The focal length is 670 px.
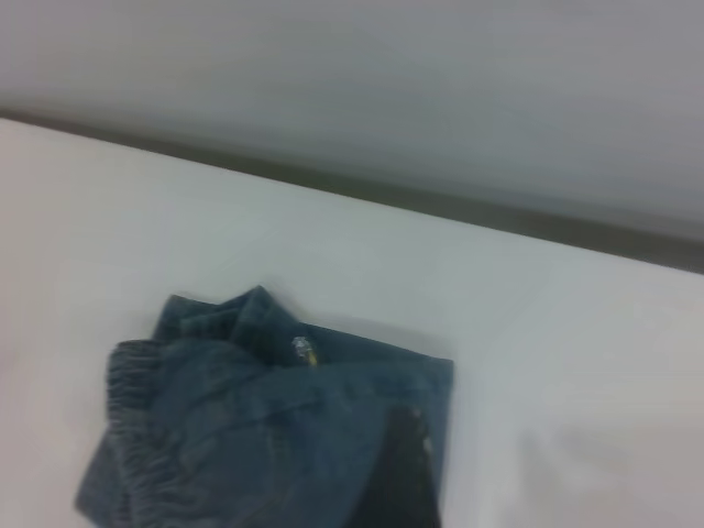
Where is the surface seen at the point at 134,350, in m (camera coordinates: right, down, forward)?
(-0.173, 0.066, 0.550)

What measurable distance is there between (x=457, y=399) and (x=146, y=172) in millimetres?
356

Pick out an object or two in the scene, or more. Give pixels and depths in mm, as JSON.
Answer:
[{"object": "pants", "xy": [253, 440], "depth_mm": 490}]

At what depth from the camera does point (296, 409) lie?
1.624 ft

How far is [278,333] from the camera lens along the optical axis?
544mm

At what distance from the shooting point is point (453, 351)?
50.5cm

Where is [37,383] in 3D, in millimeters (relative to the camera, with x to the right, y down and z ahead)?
(-258, 95, 566)

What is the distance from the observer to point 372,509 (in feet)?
0.299

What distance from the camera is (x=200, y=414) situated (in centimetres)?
50.1

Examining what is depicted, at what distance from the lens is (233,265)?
576 millimetres

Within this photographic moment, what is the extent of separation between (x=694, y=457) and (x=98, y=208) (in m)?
0.521

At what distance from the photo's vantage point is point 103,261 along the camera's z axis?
0.598m

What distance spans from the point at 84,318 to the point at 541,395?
381 mm

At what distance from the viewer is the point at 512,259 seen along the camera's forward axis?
0.530m

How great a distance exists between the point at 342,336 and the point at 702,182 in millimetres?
305
